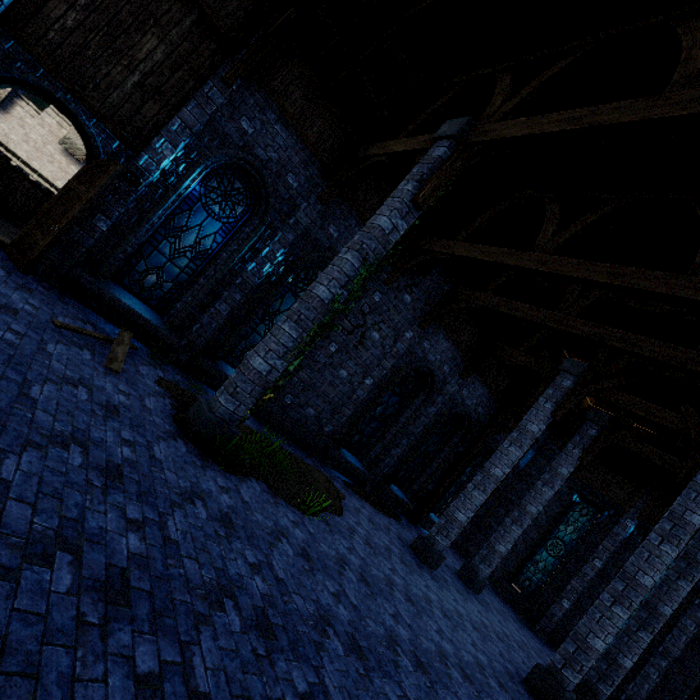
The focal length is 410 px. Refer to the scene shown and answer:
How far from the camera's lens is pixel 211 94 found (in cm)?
850

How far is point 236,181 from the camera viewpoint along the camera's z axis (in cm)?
963

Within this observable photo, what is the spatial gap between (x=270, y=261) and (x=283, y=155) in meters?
2.38

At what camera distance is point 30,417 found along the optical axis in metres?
3.91

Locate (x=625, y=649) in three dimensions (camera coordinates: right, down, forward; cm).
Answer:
(687, 749, 984)

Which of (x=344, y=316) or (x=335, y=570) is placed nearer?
(x=335, y=570)

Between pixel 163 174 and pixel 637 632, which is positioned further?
pixel 637 632

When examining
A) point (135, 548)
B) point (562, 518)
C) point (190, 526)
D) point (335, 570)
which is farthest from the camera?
point (562, 518)

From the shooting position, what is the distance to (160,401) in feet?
22.9

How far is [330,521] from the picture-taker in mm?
8125

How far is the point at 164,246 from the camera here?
9.33 meters

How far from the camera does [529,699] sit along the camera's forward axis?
24.7 ft

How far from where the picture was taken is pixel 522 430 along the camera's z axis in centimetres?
1165

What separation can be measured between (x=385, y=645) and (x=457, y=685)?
1.59 meters

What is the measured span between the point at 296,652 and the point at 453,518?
27.9 ft

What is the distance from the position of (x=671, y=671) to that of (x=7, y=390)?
61.5 feet

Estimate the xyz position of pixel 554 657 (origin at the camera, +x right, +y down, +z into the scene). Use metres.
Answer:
(4.28, 6.43, 8.24)

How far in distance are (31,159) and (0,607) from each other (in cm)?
2879

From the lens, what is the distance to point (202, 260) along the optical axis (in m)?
9.81

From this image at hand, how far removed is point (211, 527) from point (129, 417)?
2029 millimetres

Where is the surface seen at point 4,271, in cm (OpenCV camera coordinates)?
(-574, -129, 689)

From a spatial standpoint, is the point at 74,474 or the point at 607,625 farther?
the point at 607,625

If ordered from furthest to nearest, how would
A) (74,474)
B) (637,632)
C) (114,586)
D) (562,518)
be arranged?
(562,518) → (637,632) → (74,474) → (114,586)
